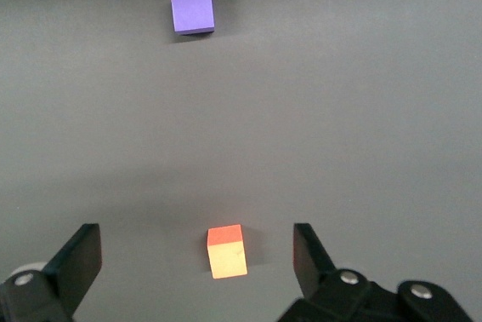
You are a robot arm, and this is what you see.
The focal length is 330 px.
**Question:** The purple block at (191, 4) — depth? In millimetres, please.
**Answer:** Roughly 503 millimeters

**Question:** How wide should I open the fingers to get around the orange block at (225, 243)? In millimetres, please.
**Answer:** Roughly 61 millimeters

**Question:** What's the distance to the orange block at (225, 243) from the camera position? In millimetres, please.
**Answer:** Roughly 556 millimeters

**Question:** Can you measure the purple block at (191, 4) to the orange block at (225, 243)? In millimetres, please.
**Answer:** Roughly 392 millimeters

